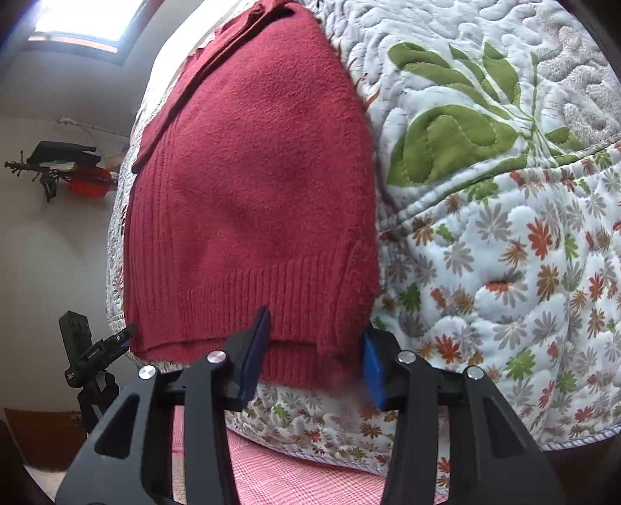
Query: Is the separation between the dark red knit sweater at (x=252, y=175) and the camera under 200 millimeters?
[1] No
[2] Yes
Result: 2
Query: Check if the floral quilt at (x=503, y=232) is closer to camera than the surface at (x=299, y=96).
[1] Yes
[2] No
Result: 1
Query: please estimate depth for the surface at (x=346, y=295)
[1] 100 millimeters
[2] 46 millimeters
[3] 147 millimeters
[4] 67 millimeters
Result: 1
